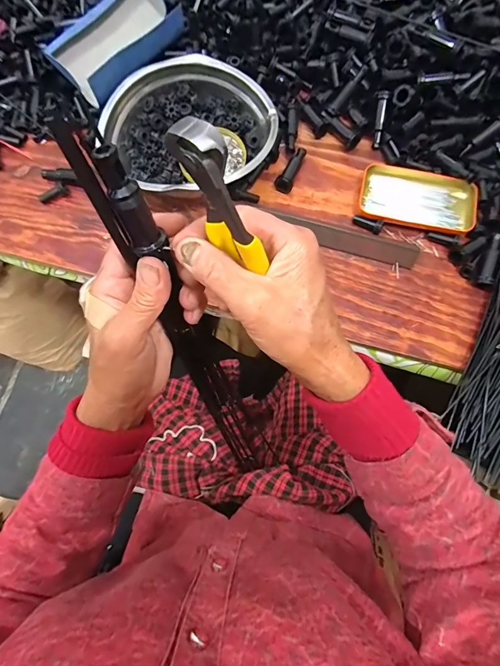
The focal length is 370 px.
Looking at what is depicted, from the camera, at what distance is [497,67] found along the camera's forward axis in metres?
0.484

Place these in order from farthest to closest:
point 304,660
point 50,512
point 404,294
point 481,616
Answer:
point 404,294 > point 50,512 > point 481,616 > point 304,660

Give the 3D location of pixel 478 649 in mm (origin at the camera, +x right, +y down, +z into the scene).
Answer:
(128, 178, 211)

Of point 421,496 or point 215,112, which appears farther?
point 215,112

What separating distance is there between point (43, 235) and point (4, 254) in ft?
0.184

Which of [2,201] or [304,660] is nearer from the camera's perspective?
[304,660]

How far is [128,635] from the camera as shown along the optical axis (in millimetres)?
214

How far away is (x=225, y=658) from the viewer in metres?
0.208

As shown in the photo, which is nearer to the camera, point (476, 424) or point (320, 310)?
point (320, 310)

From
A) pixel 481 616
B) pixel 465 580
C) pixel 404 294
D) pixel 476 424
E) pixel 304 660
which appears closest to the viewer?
pixel 304 660

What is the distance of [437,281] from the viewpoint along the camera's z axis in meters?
0.473

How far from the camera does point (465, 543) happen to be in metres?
0.257

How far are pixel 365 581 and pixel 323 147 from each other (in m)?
0.555

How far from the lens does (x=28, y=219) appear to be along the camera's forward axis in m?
0.501

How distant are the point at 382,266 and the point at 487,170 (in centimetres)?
18.3

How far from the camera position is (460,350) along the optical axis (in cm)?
44.9

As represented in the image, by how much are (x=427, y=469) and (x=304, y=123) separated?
19.40 inches

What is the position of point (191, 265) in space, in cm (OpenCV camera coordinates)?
(-3.5, -4.1, 22.8)

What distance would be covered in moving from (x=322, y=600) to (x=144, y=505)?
1.157ft

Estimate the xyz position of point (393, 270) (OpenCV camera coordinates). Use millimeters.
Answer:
(182, -79, 474)

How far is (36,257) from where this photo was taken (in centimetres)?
49.1

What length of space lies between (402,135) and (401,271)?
0.183m

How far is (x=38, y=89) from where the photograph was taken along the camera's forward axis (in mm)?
535
